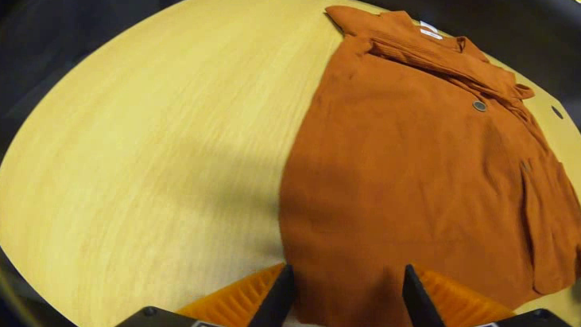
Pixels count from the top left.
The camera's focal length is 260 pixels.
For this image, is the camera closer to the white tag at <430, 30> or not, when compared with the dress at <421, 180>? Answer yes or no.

No.

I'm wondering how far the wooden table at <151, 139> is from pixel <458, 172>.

Around 11.3 in.

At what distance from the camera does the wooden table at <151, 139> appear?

Around 7.7 in.

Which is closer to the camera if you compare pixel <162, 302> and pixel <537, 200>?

Pixel <162, 302>.

